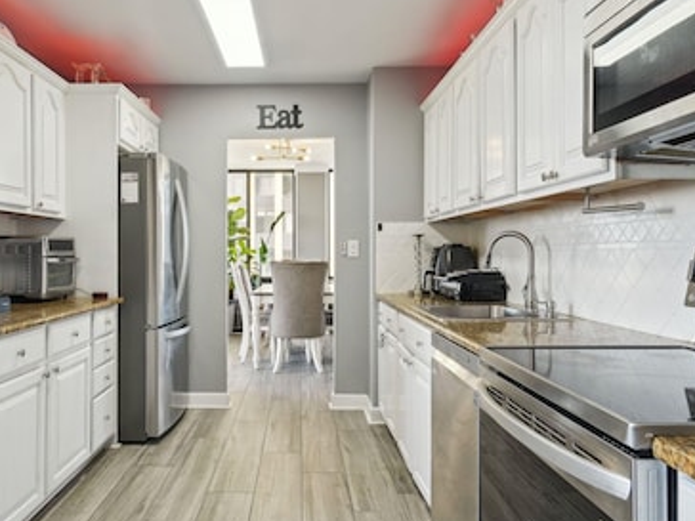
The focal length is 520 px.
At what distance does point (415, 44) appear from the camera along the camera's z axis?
11.1 feet

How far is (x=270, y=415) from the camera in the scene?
3.75 m

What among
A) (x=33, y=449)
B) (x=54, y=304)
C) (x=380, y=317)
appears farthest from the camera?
(x=380, y=317)

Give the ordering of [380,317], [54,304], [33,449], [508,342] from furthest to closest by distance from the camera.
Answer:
[380,317]
[54,304]
[33,449]
[508,342]

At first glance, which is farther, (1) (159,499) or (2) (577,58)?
(1) (159,499)

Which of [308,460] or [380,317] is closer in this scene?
[308,460]

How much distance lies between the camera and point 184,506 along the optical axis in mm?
2367

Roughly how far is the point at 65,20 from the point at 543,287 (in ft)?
9.78

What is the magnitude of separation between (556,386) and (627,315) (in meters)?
1.02

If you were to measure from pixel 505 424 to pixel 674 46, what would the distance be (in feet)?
3.06

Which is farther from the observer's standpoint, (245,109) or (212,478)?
(245,109)

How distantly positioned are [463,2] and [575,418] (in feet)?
8.20

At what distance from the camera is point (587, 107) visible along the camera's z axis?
60.2 inches

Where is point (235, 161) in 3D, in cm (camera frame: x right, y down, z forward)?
(-164, -144, 732)

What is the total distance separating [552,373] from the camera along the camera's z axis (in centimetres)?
123

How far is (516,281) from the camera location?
300cm

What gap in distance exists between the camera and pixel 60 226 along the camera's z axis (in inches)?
122

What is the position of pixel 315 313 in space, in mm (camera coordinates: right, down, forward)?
(-326, 507, 4942)

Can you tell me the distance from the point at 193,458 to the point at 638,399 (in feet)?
8.31

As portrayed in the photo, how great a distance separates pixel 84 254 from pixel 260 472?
1.69m

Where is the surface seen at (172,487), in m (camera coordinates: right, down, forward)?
(-0.89, 1.15, 2.56)

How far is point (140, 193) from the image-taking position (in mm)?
3151

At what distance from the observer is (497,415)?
1.39 m
